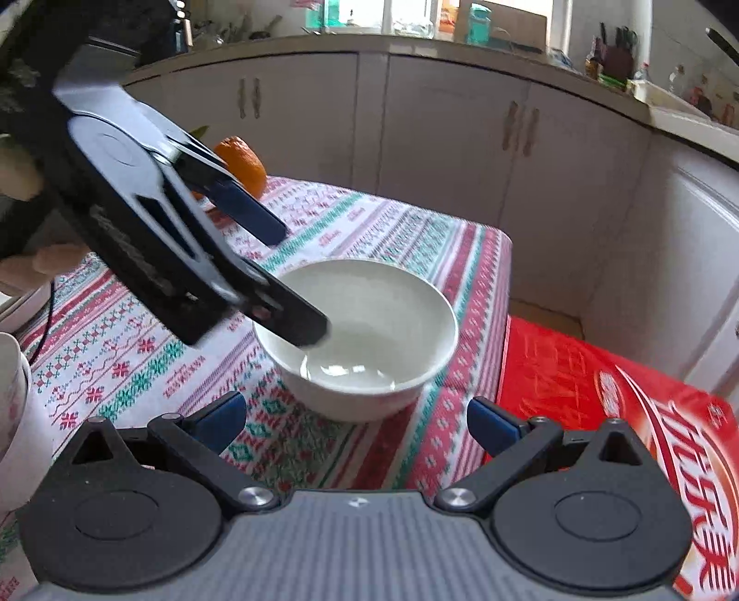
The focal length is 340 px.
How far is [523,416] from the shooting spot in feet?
0.69

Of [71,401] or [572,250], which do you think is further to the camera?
[572,250]

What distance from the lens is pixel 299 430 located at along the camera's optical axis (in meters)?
0.19

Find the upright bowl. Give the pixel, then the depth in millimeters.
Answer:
[369, 323], 230 millimeters

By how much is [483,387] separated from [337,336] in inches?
4.17

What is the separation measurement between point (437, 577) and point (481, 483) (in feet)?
0.09

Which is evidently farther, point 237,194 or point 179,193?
point 237,194

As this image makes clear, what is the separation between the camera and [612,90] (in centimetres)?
53.6

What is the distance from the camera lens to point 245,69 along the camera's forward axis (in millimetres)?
855

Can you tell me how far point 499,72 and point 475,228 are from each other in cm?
60.7

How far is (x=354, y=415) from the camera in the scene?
0.17 m

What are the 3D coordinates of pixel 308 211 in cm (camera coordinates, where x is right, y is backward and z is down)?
(-6.1, -40.9, -13.1)

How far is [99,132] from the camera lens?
7.3 cm

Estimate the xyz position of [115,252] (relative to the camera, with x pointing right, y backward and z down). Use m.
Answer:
(-0.064, -0.073, -0.017)

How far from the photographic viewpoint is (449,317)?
7.45 inches

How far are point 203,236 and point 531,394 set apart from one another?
232 millimetres

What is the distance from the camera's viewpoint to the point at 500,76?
664mm

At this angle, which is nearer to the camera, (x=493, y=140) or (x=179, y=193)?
(x=179, y=193)
